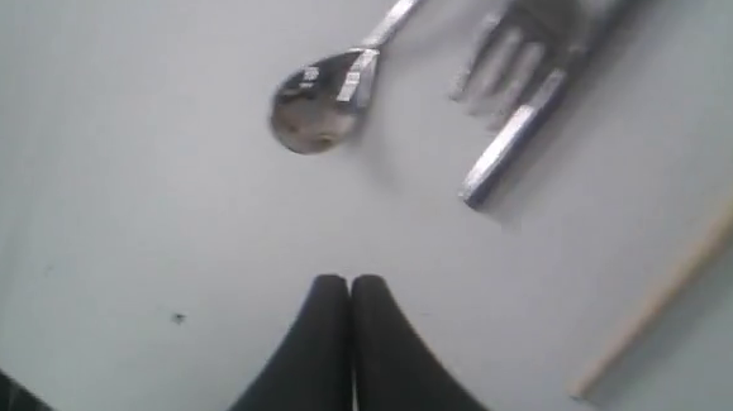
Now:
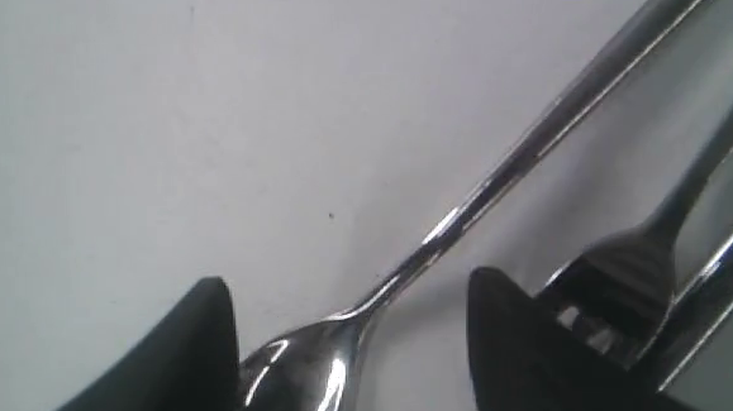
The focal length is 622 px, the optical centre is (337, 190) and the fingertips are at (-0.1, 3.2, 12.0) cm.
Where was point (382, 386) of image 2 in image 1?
[389, 109]
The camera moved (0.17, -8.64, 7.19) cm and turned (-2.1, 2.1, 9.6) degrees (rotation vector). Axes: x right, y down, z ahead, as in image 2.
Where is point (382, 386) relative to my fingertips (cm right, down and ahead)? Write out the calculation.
Same point in image 1: (389, 109)
Lens distortion: small
Without the rotation = (389, 109) rotated by (2.1, -2.1, -9.6) degrees = (350, 80)
Parallax in y = 80 − 386 = -306 px
Pixels from centre = 80 − 190 = -110 px
Depth = (focal length × move down − pixels from centre × move ahead) ÷ parallax = (622 × (-8.64) − (-110) × 7.19) ÷ (-306) = (-5374.08 − (-790.9)) ÷ (-306) = -4583.18 ÷ (-306) = 15.0 cm
Right of the camera = (x − centre x) × depth ÷ focal length = (382 − 337) × 15.0 ÷ 622 = 1.1 cm
Down from the camera = (y − centre y) × depth ÷ focal length = (386 − 190) × 15.0 ÷ 622 = 4.7 cm
From the fingertips = (right, down, depth) − fingertips = (1.1, 4.7, 15.0) − (-0.1, 3.2, 12.0) = (1.2, 1.5, 3.0) cm
Is that point where the fingertips would close? no
